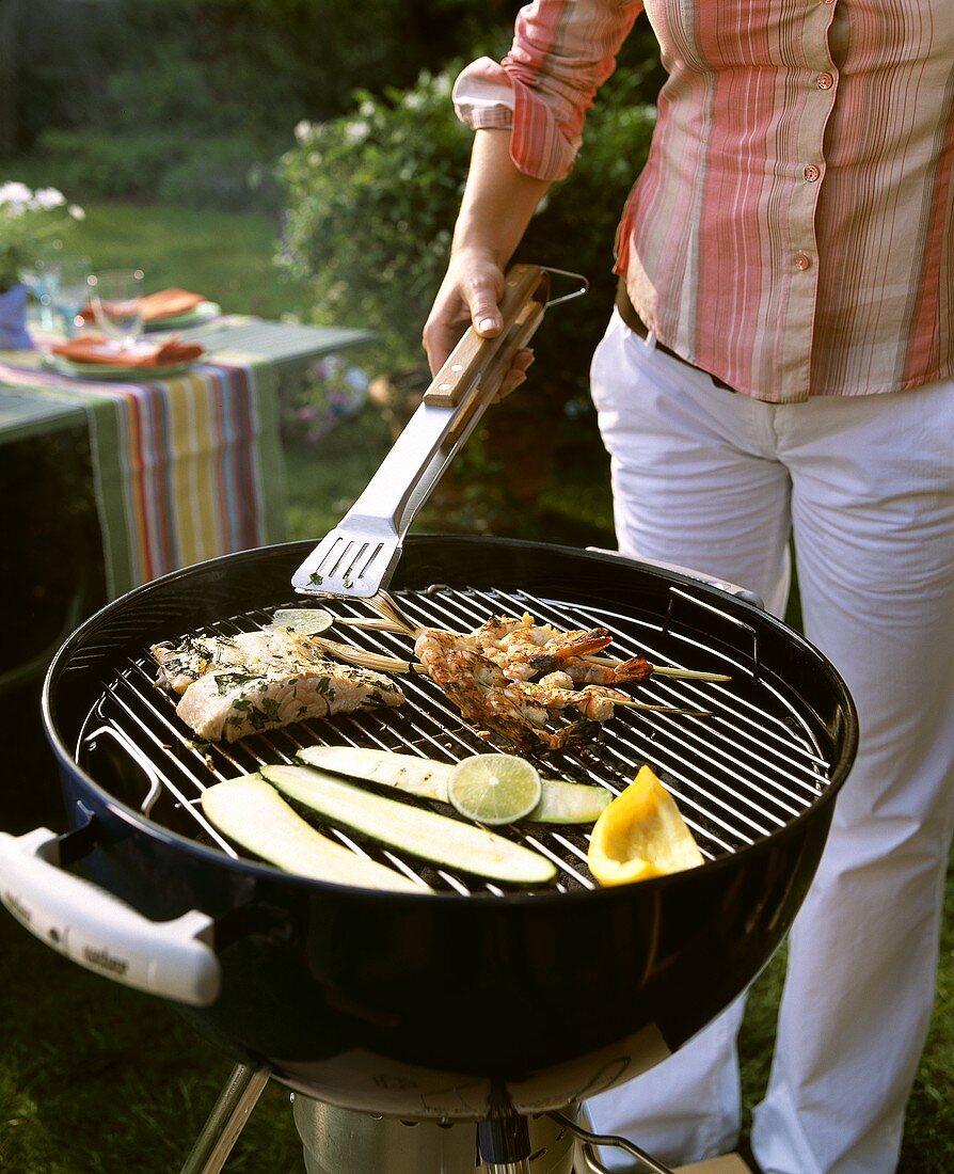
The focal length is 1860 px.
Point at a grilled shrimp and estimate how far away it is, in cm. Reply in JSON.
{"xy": [488, 693], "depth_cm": 138.1}
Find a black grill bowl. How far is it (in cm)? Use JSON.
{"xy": [455, 953], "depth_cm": 112.0}
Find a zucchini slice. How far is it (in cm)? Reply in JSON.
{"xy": [438, 774], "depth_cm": 129.9}
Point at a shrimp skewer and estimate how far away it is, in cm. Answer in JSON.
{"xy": [541, 648], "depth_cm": 145.7}
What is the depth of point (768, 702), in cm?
143.5
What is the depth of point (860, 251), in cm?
147.2
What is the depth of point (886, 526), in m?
1.518
